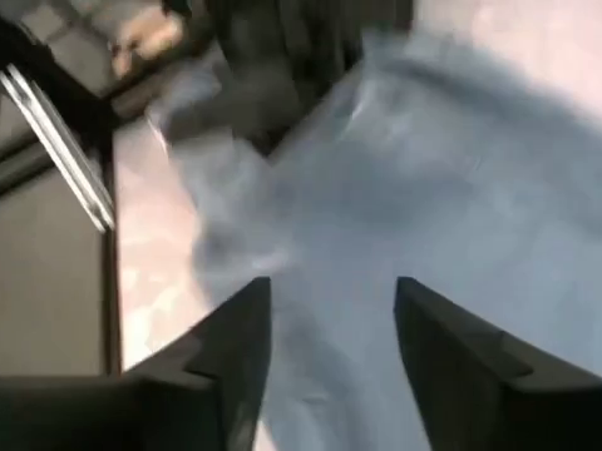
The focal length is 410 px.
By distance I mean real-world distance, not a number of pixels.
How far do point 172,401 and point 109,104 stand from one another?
0.43 meters

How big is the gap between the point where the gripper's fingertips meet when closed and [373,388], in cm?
15.4

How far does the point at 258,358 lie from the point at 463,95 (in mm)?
272

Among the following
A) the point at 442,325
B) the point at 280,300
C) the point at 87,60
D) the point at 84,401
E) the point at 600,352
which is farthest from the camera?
the point at 87,60

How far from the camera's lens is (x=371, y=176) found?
11.58 inches

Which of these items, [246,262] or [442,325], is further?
[246,262]

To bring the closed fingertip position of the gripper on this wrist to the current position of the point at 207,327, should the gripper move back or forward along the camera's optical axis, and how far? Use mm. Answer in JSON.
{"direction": "back", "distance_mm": 35}

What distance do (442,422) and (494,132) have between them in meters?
0.24

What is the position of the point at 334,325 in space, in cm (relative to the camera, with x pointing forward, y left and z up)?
(26.2, -2.1, -6.4)

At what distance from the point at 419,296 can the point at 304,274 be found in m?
0.20

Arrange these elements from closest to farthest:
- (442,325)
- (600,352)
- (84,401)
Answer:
(84,401) < (442,325) < (600,352)

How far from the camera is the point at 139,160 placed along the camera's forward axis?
395 mm

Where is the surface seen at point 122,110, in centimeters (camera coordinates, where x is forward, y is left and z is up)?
(41.2, 18.3, 11.7)

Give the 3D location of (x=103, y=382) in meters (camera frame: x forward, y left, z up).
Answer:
(0.035, 0.017, -0.014)

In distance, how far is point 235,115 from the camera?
17.7cm

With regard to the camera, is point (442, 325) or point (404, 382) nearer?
point (442, 325)

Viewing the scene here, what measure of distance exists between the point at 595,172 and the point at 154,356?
0.873ft

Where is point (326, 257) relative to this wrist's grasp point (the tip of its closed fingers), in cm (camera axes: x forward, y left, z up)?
(17.4, -0.9, -0.3)

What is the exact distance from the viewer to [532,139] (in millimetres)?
260

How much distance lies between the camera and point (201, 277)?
1.034 feet

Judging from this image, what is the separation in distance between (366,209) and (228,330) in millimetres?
223

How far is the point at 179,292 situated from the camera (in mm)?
316

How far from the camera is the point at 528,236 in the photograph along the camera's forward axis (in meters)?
0.23

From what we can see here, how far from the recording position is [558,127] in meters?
0.26

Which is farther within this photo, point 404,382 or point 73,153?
point 73,153

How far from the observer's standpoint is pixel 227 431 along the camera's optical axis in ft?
0.21

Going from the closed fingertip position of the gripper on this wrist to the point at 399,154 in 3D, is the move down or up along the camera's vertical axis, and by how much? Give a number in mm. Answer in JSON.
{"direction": "up", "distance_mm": 70}
